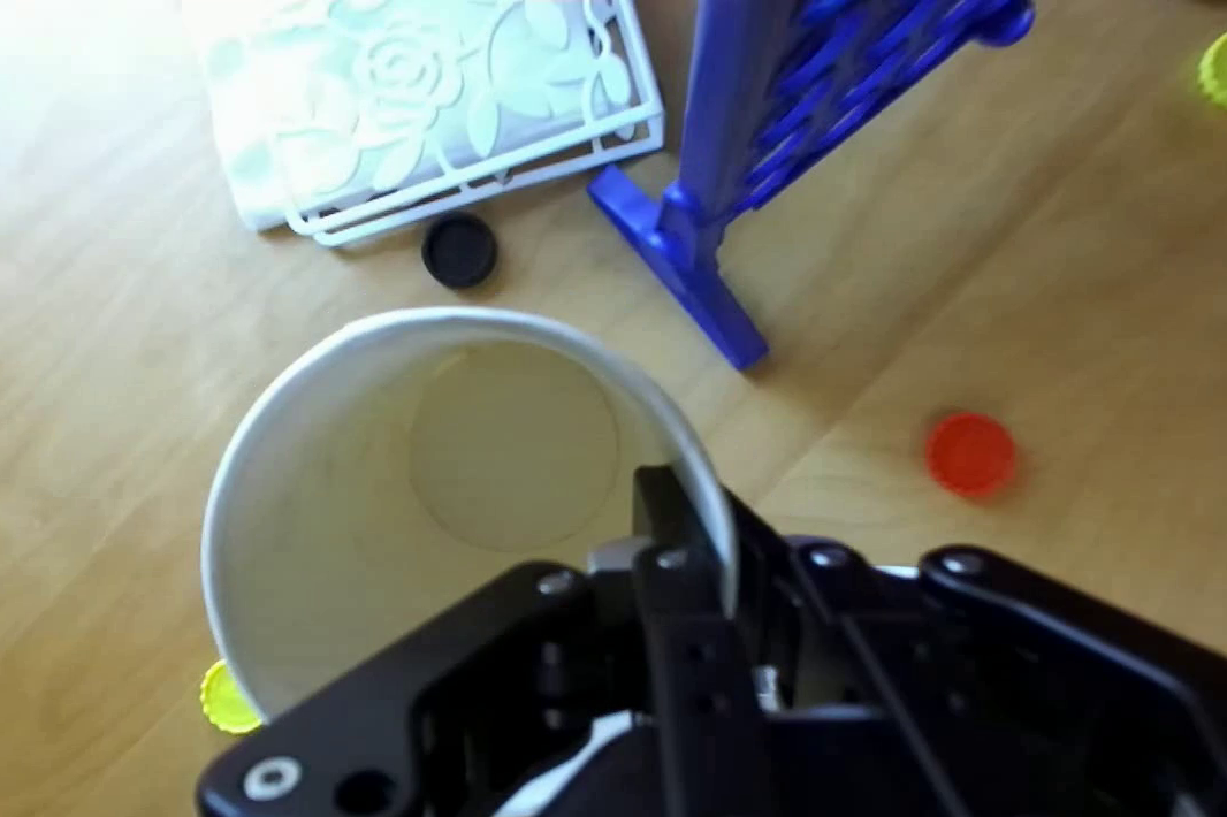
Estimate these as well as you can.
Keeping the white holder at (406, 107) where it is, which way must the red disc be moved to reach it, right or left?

Left.

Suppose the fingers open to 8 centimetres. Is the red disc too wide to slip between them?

No.

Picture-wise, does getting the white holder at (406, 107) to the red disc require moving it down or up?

Down.

